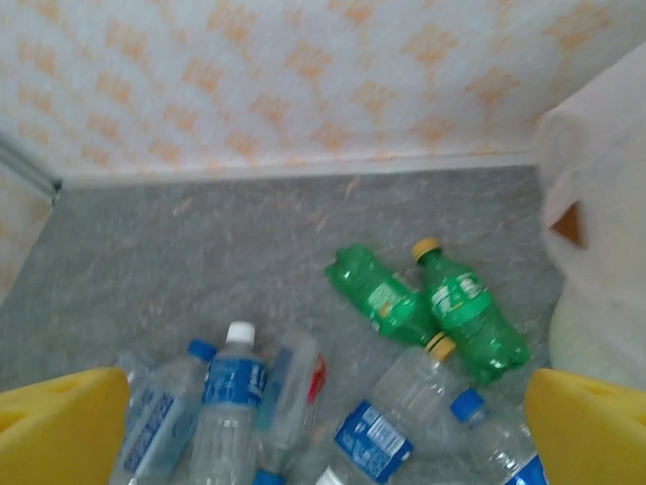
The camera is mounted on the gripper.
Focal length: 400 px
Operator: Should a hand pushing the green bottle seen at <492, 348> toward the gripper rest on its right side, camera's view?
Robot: yes
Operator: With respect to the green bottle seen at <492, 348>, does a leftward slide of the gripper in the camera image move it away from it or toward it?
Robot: away from it
